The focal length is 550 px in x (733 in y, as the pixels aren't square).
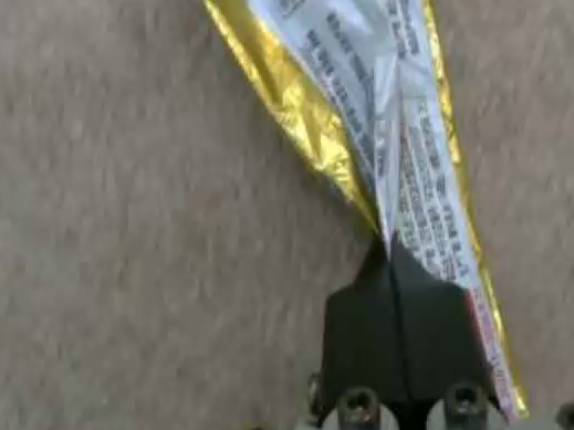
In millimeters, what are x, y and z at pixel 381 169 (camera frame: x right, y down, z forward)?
(21, -7, 120)

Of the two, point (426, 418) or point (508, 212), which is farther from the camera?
point (508, 212)

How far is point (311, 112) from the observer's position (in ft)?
0.410

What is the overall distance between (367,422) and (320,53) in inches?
2.48

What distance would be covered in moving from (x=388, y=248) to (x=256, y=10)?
0.165 ft

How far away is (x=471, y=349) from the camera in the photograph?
0.103m

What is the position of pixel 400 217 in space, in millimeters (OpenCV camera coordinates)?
(26, 0, 125)

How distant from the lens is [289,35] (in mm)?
124

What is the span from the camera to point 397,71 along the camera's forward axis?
0.394 feet

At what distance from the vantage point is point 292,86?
125 mm

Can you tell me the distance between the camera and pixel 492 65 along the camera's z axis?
5.73 inches

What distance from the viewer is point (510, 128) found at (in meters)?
0.144

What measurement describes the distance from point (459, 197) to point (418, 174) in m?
0.010

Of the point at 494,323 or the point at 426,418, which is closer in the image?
the point at 426,418

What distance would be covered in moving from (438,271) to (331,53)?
4.5cm

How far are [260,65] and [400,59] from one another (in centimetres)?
3.2

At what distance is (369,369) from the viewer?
102 mm

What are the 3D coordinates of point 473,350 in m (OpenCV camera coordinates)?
(0.036, 0.020, 0.102)

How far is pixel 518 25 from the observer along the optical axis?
0.145m
